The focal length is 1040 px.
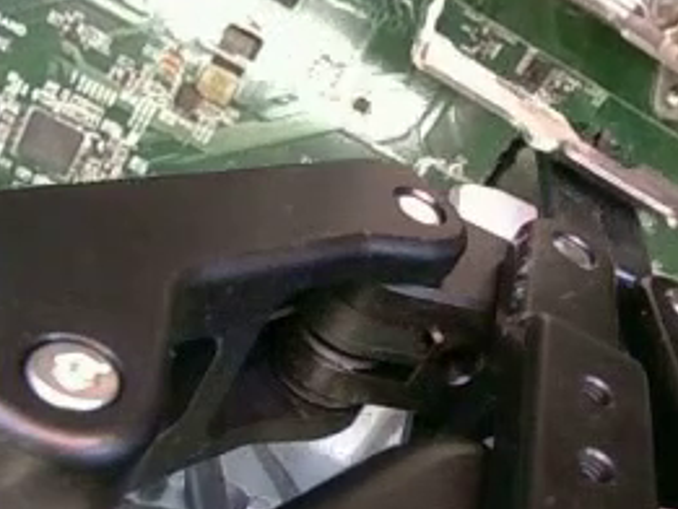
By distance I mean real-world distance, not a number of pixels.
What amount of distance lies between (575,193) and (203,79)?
85 millimetres

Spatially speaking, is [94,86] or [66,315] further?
[94,86]

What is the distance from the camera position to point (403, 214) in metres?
0.113

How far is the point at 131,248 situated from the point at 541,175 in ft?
0.252

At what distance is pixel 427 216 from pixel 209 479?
0.093m

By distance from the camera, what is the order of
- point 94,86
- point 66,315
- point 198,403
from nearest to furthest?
point 66,315, point 198,403, point 94,86

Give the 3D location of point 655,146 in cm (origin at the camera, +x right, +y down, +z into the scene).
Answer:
(6.3, -2.2, 20.0)

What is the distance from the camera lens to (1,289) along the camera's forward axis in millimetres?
77

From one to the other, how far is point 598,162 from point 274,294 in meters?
0.074

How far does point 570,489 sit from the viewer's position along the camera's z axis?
0.252 ft

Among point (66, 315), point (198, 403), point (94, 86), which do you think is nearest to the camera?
point (66, 315)

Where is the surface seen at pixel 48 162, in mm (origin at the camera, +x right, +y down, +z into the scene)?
(-57, -19, 216)

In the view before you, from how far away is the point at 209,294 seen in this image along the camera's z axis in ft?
0.295

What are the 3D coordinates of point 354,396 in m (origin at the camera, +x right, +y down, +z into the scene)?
(0.002, 0.015, 0.110)

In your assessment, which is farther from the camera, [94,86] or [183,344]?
[94,86]

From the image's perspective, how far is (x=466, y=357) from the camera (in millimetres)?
115

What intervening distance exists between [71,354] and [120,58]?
0.138 meters

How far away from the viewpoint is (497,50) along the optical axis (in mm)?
194

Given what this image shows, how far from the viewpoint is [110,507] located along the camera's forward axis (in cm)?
7.4

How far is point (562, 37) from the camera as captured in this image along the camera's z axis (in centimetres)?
19.1

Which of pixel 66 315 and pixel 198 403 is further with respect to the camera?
pixel 198 403

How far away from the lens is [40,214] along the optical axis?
0.086 m

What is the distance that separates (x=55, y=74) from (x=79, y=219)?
12.7cm
